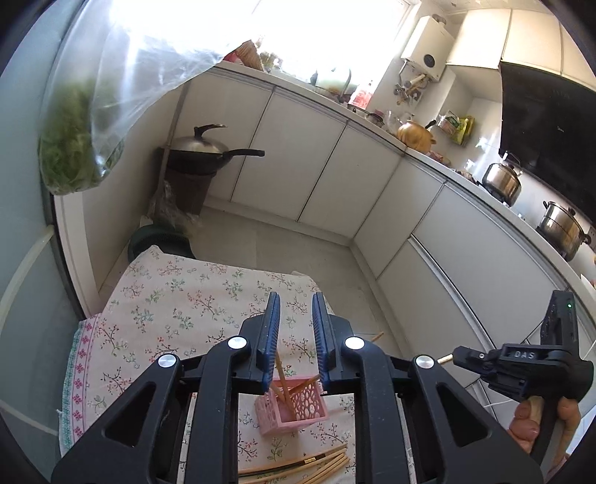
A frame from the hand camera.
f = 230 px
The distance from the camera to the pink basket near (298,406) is 30.0 centimetres.
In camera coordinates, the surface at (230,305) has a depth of 45.6 centimetres.
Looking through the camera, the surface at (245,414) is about 28.8 centimetres away.
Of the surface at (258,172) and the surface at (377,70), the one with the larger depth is the surface at (377,70).
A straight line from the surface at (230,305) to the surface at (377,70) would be 183.4 centimetres long.
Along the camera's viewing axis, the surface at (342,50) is 120.3 centimetres out.
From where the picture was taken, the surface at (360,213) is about 136.4 centimetres away.
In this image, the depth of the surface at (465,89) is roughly 108.7 centimetres.
